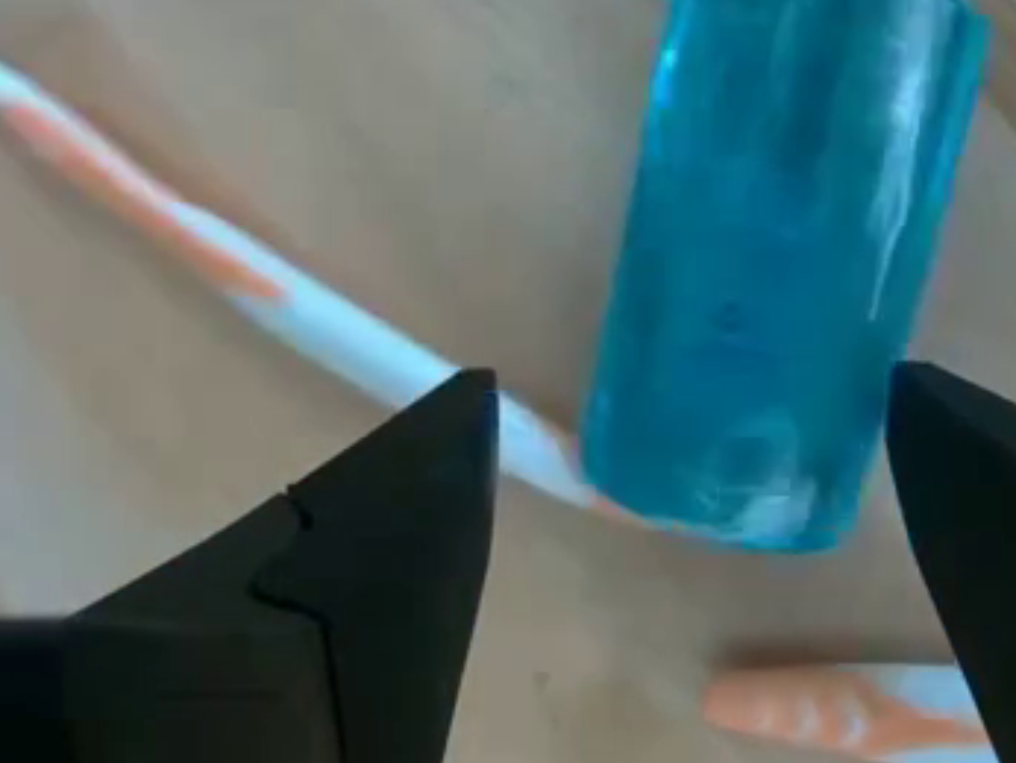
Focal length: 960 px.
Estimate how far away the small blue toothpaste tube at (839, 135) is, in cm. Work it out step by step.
True size: about 3.5 cm
Endpoints: (650, 88), (958, 165)
Size in the image = sqrt((958 - 650)^2 + (165 - 88)^2) = 317 px
Depth = focal length * true size / size in the image = 960 * 3.5 / 317 = 10.6 cm
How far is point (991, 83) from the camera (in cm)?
11.4
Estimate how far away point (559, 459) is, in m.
0.131
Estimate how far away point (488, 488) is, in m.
0.097
